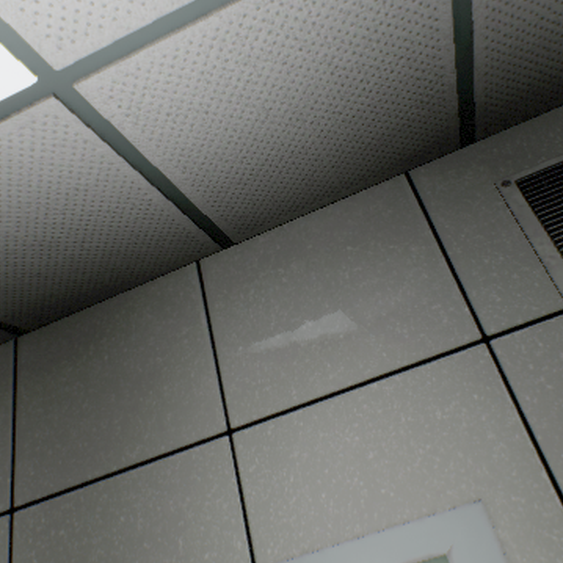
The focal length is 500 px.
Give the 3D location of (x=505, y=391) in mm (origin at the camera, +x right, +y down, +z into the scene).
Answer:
(681, 326, 1539)

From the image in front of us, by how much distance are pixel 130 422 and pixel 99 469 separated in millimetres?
193

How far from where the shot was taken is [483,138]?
184 centimetres

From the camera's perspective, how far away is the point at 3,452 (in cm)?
210

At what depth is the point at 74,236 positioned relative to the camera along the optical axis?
5.66 feet

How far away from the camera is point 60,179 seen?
4.82 feet

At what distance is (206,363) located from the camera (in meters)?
1.92

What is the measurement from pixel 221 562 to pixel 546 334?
124 centimetres

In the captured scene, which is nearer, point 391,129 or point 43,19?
point 43,19

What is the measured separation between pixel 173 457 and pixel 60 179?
1025 millimetres

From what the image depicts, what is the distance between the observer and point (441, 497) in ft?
4.95

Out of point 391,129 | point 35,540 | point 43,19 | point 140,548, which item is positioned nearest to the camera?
point 43,19

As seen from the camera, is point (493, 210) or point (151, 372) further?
point (151, 372)

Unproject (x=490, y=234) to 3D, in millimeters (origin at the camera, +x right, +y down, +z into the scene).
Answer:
(724, -169, 1713)

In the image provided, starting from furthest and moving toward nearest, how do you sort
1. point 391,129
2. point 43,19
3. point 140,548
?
point 140,548, point 391,129, point 43,19

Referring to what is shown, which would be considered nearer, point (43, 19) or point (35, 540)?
point (43, 19)

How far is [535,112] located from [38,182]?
1686 mm

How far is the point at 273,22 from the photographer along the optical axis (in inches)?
46.2

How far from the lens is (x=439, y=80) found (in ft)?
4.89

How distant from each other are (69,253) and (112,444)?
73 centimetres

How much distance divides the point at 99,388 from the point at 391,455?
1159mm

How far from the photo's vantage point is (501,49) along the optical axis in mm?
1434

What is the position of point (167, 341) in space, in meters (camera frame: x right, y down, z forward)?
(-0.45, 0.23, 2.02)
